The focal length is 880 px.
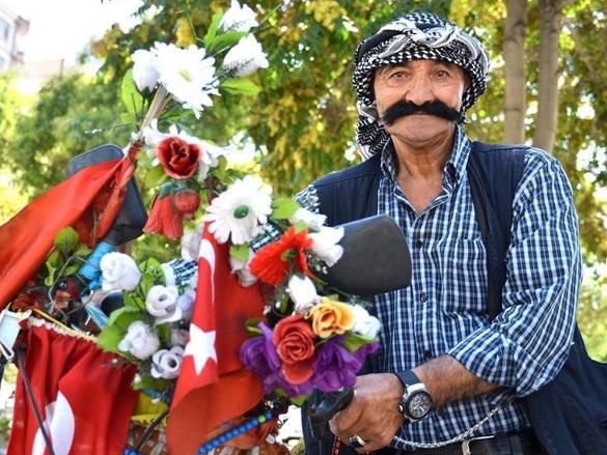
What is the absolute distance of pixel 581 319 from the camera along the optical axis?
35005mm

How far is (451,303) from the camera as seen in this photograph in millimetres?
2410

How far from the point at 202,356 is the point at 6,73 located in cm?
3056

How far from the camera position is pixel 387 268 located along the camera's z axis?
1826 millimetres

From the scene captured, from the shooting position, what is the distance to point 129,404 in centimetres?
181

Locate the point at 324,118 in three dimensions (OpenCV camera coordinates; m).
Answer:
(0.24, -1.24, 9.95)

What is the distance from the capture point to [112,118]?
20323 millimetres

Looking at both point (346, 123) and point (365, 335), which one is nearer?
point (365, 335)

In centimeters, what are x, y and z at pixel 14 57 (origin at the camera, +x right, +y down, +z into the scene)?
(-2457, -1444, 7384)

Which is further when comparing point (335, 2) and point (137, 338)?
point (335, 2)

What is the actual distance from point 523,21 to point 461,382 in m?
7.52

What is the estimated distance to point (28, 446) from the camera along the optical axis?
5.86ft

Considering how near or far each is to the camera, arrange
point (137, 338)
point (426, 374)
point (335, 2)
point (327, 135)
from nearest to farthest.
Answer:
point (137, 338) → point (426, 374) → point (335, 2) → point (327, 135)

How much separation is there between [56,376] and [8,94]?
29338mm

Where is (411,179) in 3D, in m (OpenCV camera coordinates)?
(0.34, -0.15, 2.74)

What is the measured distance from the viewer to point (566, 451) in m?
2.21

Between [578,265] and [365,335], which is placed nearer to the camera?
[365,335]

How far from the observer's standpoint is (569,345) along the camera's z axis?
7.42ft

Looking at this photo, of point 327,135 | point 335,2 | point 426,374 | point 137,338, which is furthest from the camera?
point 327,135

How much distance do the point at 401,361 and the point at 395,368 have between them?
0.03m

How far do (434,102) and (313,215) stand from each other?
0.87m

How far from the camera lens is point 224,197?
1.74m

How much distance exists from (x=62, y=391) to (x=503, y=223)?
1311mm
